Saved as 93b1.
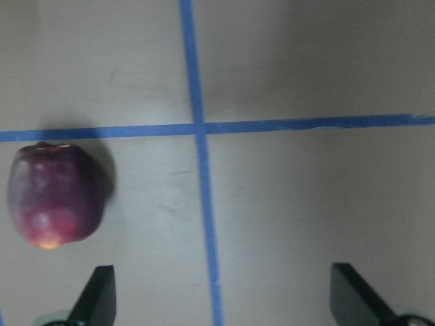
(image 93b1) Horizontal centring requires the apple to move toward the right.
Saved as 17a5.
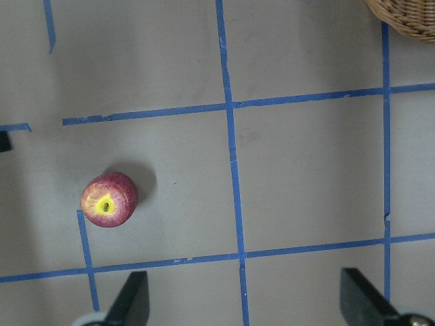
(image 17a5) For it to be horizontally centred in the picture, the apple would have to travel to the right.
